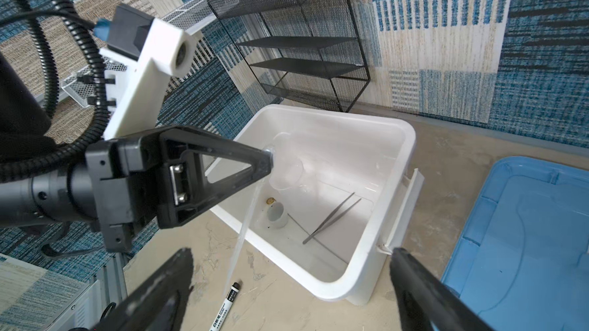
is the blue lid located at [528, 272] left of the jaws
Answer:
No
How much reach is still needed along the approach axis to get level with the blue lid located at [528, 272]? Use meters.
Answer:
0.118 meters
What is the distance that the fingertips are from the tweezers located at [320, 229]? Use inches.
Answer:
14.6 inches
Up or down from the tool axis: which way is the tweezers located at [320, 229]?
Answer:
Down
